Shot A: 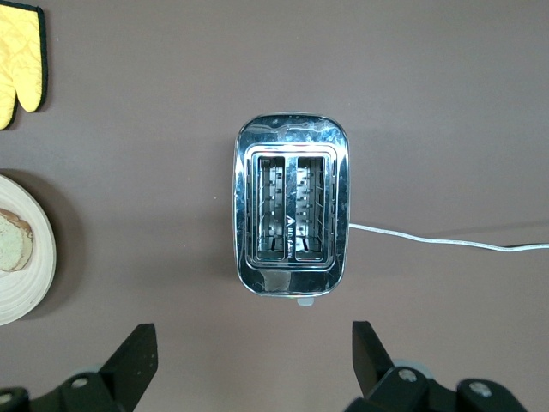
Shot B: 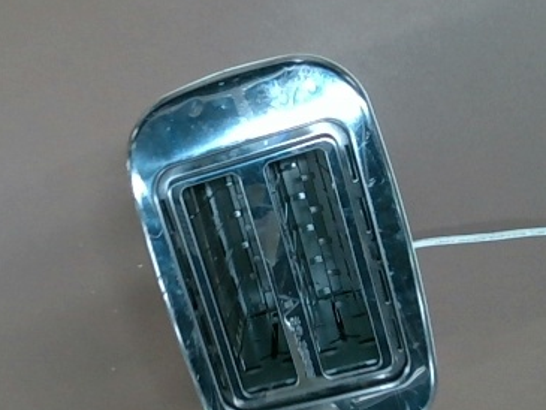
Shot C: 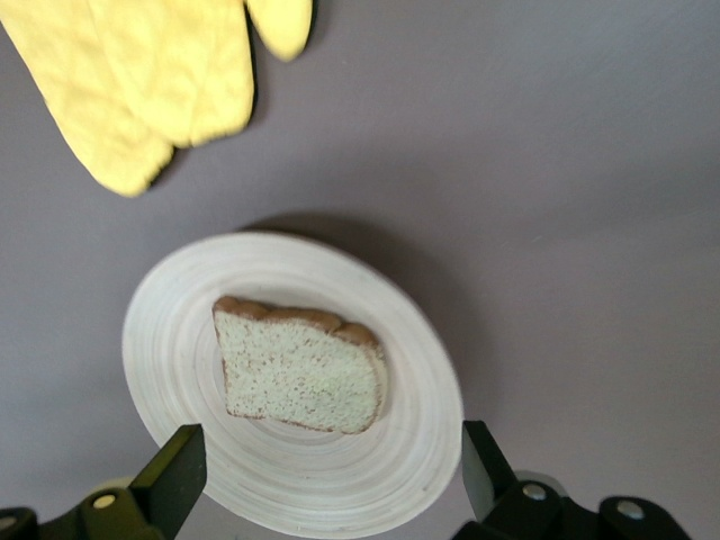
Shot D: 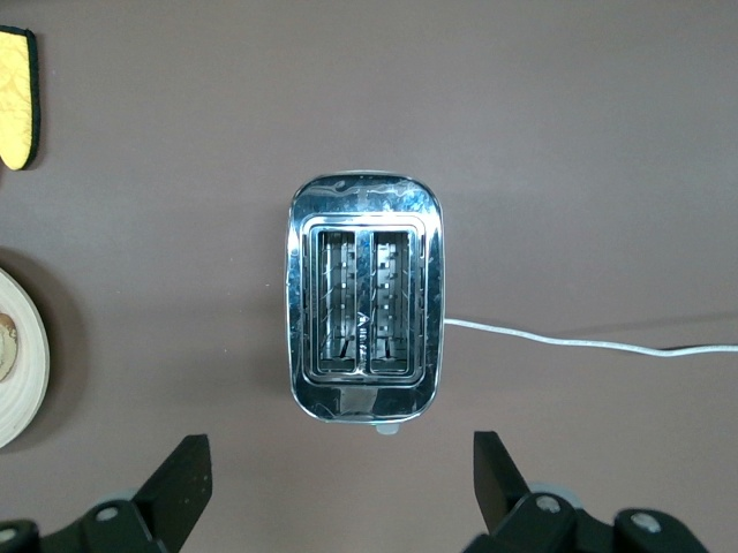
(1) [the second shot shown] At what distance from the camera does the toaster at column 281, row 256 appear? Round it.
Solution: About 35cm
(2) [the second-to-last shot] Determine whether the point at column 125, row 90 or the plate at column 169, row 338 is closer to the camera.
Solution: The point at column 125, row 90
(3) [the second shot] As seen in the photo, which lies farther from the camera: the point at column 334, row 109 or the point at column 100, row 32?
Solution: The point at column 100, row 32
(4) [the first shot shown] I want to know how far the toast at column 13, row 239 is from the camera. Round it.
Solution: About 61cm
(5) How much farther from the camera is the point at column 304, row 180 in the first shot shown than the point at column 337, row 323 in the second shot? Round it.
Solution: 9cm
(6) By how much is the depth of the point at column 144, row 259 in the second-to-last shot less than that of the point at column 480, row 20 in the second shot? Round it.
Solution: 11cm
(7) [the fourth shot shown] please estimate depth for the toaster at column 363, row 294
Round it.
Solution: About 44cm
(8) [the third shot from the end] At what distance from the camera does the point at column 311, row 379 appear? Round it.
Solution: About 37cm
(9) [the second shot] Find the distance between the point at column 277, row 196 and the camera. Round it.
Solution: About 36cm
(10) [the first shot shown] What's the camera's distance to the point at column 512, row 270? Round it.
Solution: About 63cm
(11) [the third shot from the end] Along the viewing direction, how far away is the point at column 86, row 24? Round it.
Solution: About 51cm
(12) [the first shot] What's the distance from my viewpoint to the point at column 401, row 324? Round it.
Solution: About 65cm
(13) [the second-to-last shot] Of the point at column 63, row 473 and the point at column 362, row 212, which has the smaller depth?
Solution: The point at column 362, row 212
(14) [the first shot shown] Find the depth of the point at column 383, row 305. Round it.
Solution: About 64cm
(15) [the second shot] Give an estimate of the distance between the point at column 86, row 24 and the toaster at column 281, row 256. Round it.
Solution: About 30cm
